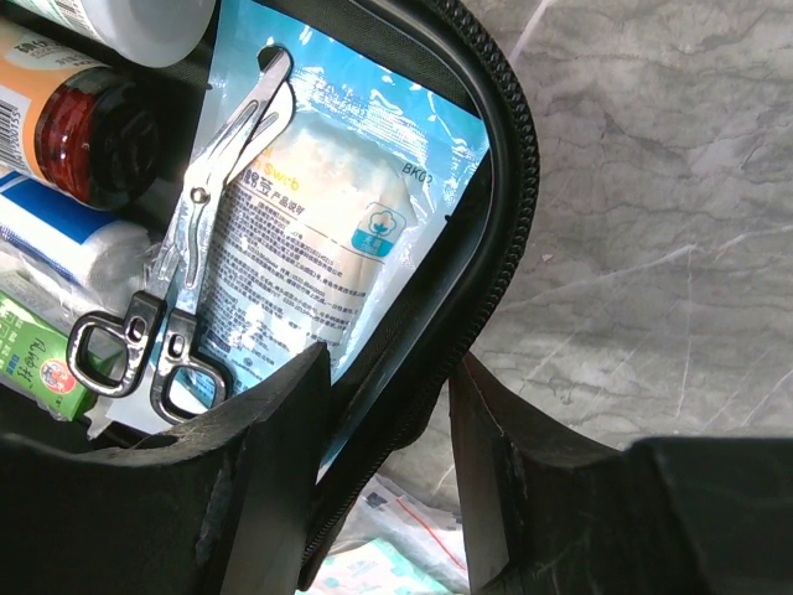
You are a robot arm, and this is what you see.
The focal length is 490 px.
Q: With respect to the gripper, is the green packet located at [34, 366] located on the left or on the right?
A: I'd say left.
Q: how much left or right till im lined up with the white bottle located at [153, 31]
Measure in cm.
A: 6.6 centimeters left or so.
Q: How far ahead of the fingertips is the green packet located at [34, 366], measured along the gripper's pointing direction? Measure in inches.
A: 0.8 inches.
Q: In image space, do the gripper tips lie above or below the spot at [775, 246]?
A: In the image, the gripper tips are below the spot at [775, 246].
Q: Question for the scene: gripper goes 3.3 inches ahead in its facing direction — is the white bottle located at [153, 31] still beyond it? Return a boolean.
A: False
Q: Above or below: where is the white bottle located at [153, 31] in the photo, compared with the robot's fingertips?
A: The white bottle located at [153, 31] appears above the robot's fingertips in the photo.
